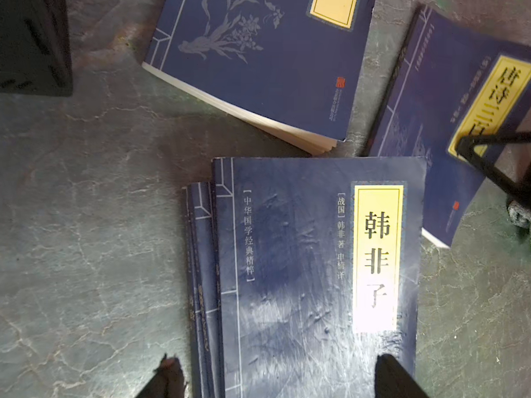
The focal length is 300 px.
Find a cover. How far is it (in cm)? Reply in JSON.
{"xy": [319, 220], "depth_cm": 17.9}
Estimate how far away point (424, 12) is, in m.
0.281
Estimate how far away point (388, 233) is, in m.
0.185
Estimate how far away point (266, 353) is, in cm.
17.0
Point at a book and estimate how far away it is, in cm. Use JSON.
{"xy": [258, 43], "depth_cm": 19.4}
